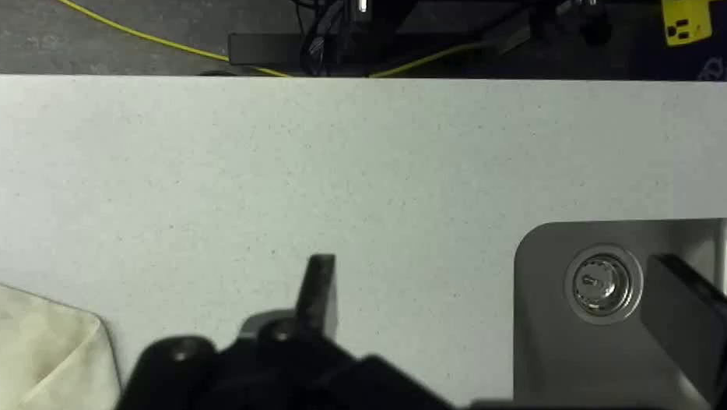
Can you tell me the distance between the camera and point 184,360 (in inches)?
4.15

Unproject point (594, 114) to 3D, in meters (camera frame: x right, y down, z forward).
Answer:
(0.251, -0.098, 0.615)

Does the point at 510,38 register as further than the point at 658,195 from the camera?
Yes

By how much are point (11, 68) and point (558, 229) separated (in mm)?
1422

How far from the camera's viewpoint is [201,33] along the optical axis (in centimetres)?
149.5

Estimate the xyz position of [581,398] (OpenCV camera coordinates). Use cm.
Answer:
(28.9, 25.7, 75.2)

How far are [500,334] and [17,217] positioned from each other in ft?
1.678

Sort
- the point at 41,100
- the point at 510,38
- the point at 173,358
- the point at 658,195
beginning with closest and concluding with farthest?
the point at 173,358 → the point at 41,100 → the point at 658,195 → the point at 510,38

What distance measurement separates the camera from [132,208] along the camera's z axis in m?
0.579

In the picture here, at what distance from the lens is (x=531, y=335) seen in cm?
69.1

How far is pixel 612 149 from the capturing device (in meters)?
0.621

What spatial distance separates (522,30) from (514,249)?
275 millimetres

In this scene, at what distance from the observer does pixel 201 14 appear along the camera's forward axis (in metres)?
1.492

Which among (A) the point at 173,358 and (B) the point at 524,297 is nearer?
(A) the point at 173,358

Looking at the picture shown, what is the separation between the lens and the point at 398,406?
87 millimetres

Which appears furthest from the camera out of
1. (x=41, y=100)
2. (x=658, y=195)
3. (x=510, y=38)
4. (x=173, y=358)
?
(x=510, y=38)

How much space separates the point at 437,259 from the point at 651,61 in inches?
40.77

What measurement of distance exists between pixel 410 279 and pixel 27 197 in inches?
15.47

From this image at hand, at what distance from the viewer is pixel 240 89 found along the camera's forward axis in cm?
58.2

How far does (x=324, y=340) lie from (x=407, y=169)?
49.7 cm

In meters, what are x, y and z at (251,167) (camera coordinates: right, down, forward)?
(-0.115, -0.039, 0.589)

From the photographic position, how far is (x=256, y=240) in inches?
23.45

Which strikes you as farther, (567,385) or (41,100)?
(567,385)
